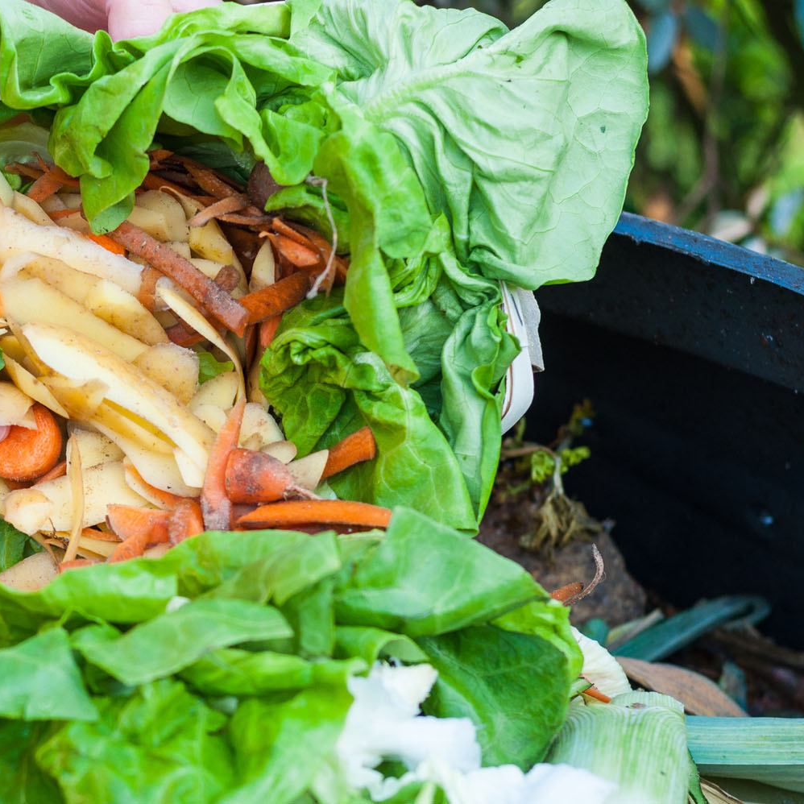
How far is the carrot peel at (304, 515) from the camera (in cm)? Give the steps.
Opposite edges: (241, 516), (391, 515)
Actual span ≈ 5.5 cm
Span in pixels = sqrt((391 - 241)^2 + (516 - 515)^2) = 150 px
Focal length ≈ 2750 px
Distance from the camera = focal length * actual span / span in pixels = 2750 * 5.5 / 150 = 100.8 cm
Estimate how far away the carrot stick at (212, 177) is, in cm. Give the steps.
Opposite edges: (179, 157), (231, 197)
Actual span ≈ 2.5 cm
Span in pixels = sqrt((231 - 179)^2 + (197 - 157)^2) = 66 px
Distance from the camera = focal length * actual span / span in pixels = 2750 * 2.5 / 66 = 104.2 cm
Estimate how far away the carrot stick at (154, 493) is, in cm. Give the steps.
Opposite edges: (123, 466), (179, 502)
Actual span ≈ 2.5 cm
Span in pixels = sqrt((179 - 123)^2 + (502 - 466)^2) = 67 px
Distance from the camera = focal length * actual span / span in pixels = 2750 * 2.5 / 67 = 102.6 cm
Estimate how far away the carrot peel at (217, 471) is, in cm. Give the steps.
Opposite edges: (240, 397), (223, 530)
Actual span ≈ 5.0 cm
Span in pixels = sqrt((240 - 223)^2 + (530 - 397)^2) = 134 px
Distance from the camera = focal length * actual span / span in pixels = 2750 * 5.0 / 134 = 102.6 cm
